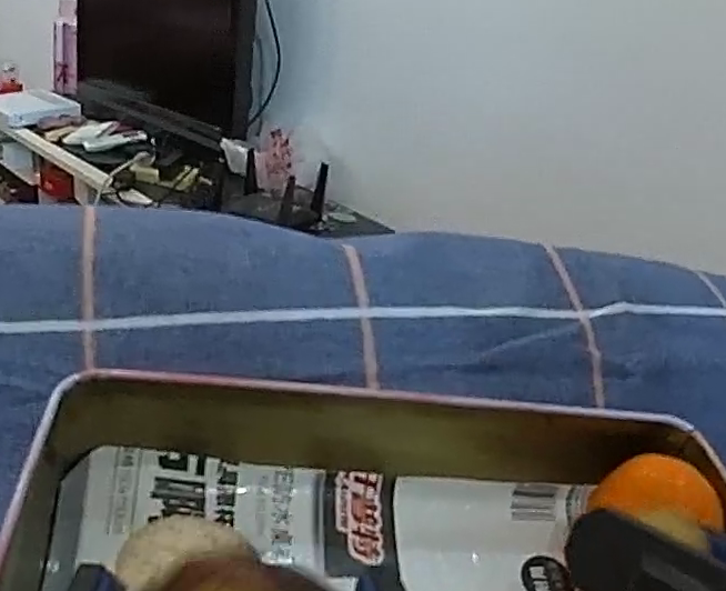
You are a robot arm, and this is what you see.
Between the spot at (x=135, y=223) and the spot at (x=498, y=60), the nearer to the camera turns out to be the spot at (x=135, y=223).
Between the spot at (x=563, y=373) and the spot at (x=338, y=222), the nearer to the camera turns out to be the spot at (x=563, y=373).
Between the spot at (x=56, y=199) and the spot at (x=545, y=417), the nearer to the camera turns out to be the spot at (x=545, y=417).
Relative to the camera, the spot at (x=124, y=453) sits at a depth of 18.6cm.
distance from the spot at (x=135, y=223) to the spot at (x=56, y=199) is roughly 172.4cm
